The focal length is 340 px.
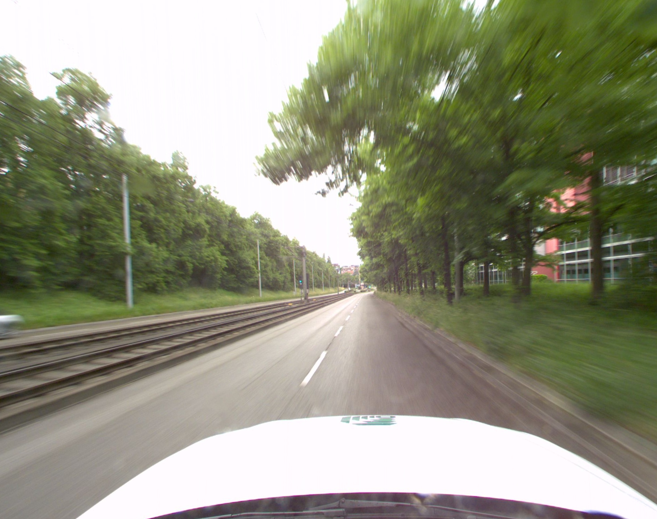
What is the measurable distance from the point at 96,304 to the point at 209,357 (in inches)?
939

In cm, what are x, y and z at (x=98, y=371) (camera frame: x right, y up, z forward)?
(-438, -215, 682)

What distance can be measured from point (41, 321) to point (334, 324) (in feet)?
56.2

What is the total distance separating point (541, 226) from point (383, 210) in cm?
1566

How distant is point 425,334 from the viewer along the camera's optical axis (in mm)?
10967

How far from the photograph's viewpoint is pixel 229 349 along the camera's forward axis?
9233 mm

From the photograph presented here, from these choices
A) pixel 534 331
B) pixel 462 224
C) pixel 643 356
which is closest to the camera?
pixel 643 356

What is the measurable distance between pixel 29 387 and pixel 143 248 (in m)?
28.8

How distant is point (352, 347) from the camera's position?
29.1 ft

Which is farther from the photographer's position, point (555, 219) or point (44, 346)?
point (555, 219)

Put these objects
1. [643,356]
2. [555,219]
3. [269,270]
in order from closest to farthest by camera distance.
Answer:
[643,356] → [555,219] → [269,270]

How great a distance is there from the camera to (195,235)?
4633 centimetres

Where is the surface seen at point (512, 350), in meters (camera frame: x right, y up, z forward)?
(3.18, -1.54, 5.39)

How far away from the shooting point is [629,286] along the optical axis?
9.74 m

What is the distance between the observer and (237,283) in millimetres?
57416

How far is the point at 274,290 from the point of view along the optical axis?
78.6m

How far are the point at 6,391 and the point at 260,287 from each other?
57.7 meters

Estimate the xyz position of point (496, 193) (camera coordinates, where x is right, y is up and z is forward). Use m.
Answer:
(3.36, 1.29, 6.47)

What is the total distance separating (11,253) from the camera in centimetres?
2233

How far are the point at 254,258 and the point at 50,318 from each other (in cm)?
4384

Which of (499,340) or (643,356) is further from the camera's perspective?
(499,340)

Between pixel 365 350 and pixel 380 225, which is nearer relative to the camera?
pixel 365 350

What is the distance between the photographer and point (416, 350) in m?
8.19
